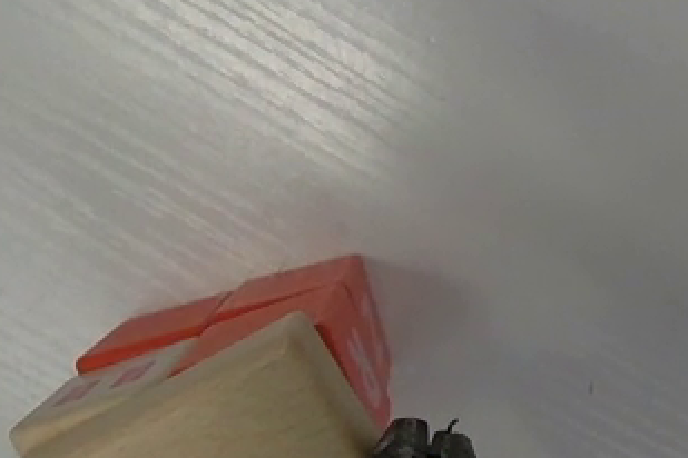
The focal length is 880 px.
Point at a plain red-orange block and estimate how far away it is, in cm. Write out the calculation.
Pixel: (156, 330)
Opposite edges: (84, 354), (217, 311)
Size in the image = √((217 − 84)² + (354 − 311)²) = 140 px
Physical size ≈ 3.0 cm
Distance = focal length × physical size / size in the image = 880 × 3.0 / 140 = 18.9 cm
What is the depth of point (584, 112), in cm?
19.7
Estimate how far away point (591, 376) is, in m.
0.216
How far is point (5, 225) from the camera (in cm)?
20.2
